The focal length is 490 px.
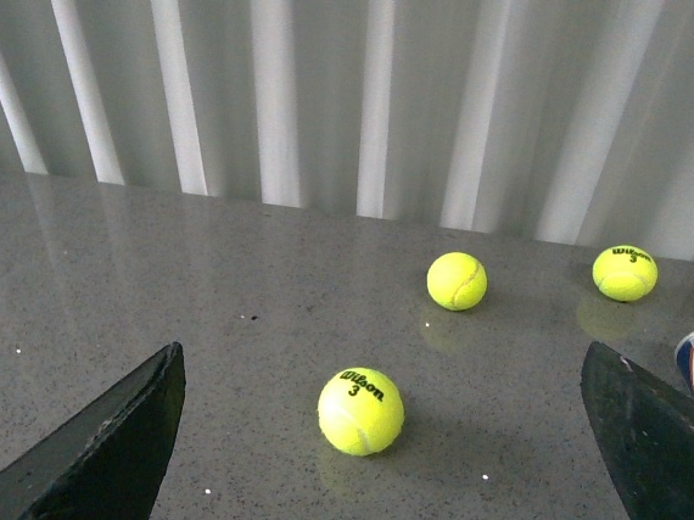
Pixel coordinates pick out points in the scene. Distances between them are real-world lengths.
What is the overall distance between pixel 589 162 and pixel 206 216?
1.792 ft

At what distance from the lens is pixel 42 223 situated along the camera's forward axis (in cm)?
68.4

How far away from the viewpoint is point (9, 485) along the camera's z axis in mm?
61

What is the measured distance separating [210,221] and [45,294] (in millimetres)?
247

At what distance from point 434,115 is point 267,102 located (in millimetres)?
235

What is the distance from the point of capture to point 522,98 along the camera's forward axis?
24.74 inches

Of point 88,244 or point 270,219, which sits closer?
point 88,244

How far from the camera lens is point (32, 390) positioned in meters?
0.423

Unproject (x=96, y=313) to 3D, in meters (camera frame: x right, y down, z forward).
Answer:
(-0.273, 0.058, 0.520)

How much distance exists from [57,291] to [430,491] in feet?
1.500

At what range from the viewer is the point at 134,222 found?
70.4cm

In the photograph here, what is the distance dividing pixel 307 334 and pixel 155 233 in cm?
30.7

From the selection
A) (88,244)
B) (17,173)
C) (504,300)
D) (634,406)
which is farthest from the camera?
(17,173)

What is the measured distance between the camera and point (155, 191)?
0.799 meters

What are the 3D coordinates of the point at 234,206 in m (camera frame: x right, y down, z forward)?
(-0.179, -0.085, 0.768)

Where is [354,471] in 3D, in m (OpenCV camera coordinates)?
(0.006, 0.164, 0.375)

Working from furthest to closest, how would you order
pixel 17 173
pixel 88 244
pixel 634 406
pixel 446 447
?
pixel 17 173, pixel 88 244, pixel 446 447, pixel 634 406

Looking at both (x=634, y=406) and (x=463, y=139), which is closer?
(x=634, y=406)

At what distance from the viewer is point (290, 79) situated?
0.662 metres

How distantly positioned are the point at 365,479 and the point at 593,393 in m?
0.309

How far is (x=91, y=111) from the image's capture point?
75.5cm

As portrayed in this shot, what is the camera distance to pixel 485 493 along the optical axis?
366 mm

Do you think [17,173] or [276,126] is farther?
[17,173]
